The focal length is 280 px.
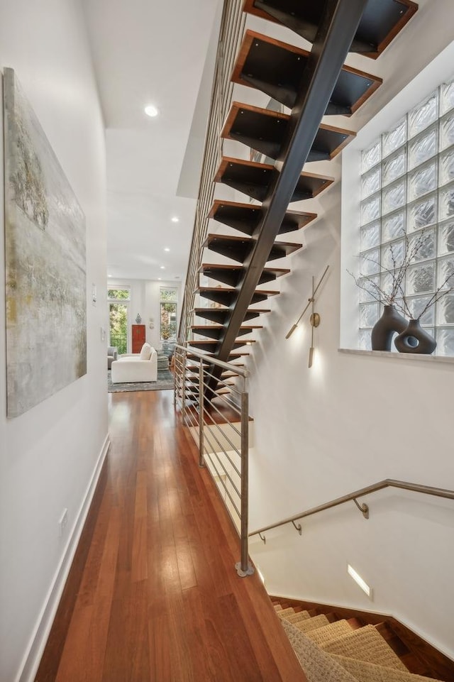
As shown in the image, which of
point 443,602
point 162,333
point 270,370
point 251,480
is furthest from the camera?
point 162,333

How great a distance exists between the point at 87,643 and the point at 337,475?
183 centimetres

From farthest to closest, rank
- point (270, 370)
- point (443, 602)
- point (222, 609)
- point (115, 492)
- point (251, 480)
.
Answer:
1. point (251, 480)
2. point (270, 370)
3. point (115, 492)
4. point (443, 602)
5. point (222, 609)

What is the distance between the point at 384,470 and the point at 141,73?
385 cm

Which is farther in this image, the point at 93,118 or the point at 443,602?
the point at 93,118

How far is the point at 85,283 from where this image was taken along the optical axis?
6.43 feet

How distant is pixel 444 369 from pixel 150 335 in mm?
10468

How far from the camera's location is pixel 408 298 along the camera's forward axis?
1.79 m

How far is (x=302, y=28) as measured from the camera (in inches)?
53.0

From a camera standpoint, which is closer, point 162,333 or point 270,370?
point 270,370

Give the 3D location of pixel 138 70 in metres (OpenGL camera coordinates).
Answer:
(-0.81, 2.47, -2.56)

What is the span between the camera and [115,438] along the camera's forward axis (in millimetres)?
3340

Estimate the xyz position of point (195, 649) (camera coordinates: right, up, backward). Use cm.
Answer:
(-13, -122, -111)

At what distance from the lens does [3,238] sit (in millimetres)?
836

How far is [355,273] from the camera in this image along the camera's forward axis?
85.0 inches

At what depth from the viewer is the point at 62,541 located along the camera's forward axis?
4.68 feet

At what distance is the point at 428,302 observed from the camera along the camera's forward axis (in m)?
1.67

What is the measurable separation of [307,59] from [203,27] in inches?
59.2

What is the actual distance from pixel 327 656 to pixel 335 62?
2.76 metres

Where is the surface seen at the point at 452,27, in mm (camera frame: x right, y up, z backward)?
(1068, 1482, -1323)

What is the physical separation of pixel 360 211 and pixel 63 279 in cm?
211

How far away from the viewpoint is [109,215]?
5.43 m

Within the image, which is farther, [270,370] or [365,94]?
[270,370]
